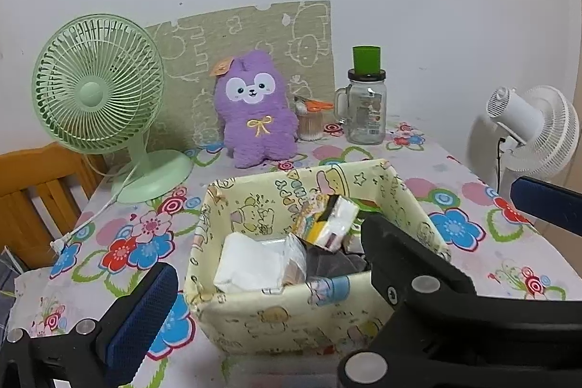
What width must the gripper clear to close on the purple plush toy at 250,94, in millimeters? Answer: Looks like 120 millimeters.
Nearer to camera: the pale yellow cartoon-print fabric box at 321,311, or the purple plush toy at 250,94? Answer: the pale yellow cartoon-print fabric box
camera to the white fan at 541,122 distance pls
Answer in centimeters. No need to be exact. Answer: It's roughly 55 centimeters from the lens.
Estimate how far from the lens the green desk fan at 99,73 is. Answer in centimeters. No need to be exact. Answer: The depth is 31 centimeters.
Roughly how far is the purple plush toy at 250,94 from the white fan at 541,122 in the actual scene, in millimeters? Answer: It comes to 714 millimeters.
